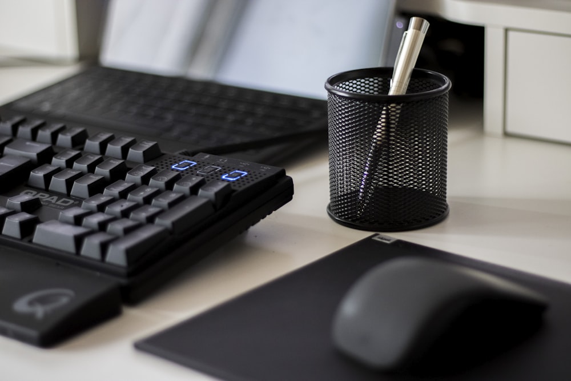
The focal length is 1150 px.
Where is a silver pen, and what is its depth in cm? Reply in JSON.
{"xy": [392, 109], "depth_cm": 68.3}
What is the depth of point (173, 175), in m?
0.691
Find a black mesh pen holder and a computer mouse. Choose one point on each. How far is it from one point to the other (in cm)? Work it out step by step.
Black mesh pen holder: pixel (387, 149), depth ≈ 69.3 cm
Computer mouse: pixel (431, 315), depth ≈ 54.0 cm
Gap in the image plane ≈ 8.3 cm
Depth gap = 69.3 - 54.0 = 15.3 cm
Distance = √(gap in the image plane² + depth gap²) = √(8.3² + 15.3²) = 17.4 cm
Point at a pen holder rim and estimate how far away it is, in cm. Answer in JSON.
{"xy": [386, 74], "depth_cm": 75.2}
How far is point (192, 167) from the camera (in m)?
0.711
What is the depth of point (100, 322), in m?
0.605
